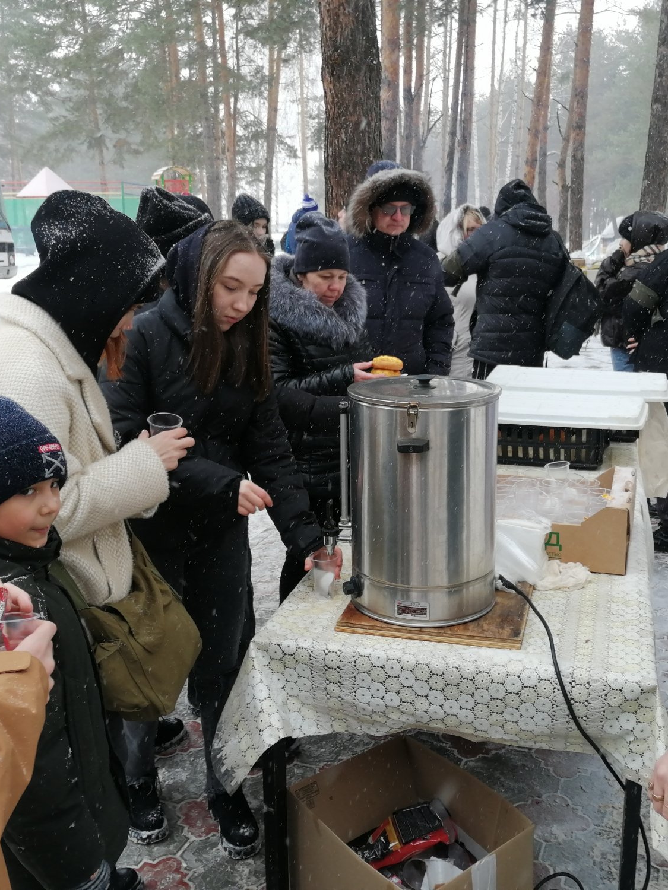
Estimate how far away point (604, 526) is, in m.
2.193
